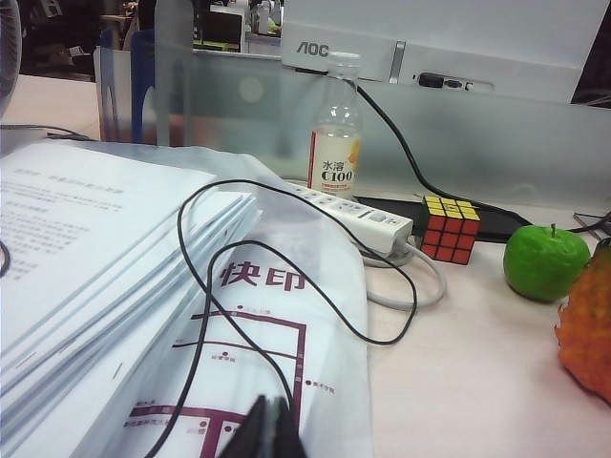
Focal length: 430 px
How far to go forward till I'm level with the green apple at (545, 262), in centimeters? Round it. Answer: about 29 cm
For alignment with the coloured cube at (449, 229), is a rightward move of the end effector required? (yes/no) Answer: yes
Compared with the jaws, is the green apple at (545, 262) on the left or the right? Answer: right
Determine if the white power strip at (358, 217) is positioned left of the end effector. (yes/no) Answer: no
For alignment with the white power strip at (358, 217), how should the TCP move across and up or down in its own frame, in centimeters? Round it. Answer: 6 cm to the right, 14 cm down
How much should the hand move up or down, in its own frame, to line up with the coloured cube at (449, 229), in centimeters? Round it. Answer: 16 cm down
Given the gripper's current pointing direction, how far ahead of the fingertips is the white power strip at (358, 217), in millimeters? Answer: about 370 mm
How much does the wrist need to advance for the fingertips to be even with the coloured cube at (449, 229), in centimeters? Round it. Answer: about 37 cm
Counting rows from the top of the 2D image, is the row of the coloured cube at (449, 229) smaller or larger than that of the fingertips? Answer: smaller
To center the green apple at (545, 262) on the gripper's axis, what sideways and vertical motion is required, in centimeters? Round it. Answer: 23 cm to the right, 15 cm down
